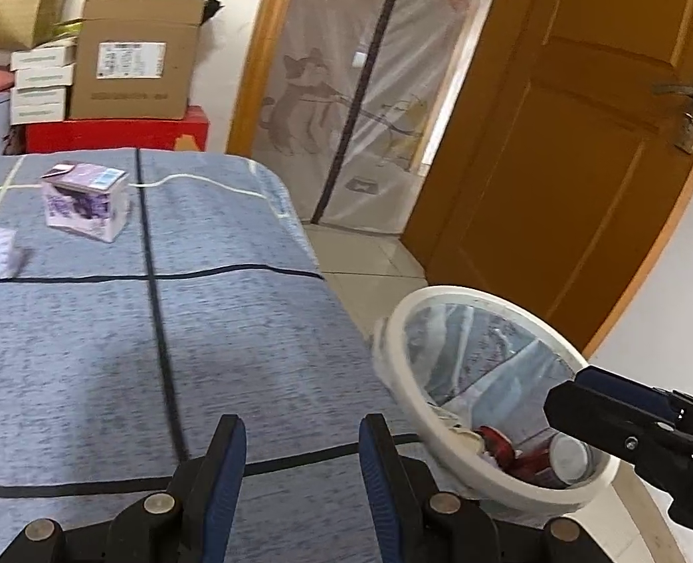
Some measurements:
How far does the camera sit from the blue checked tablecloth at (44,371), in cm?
17.9
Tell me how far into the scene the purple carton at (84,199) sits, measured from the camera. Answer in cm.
26.7
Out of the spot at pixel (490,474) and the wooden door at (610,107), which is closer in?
spot at pixel (490,474)
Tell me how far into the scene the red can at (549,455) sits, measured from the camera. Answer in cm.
28.3
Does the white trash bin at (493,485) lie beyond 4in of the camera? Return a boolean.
True
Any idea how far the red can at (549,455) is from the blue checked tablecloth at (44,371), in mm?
365
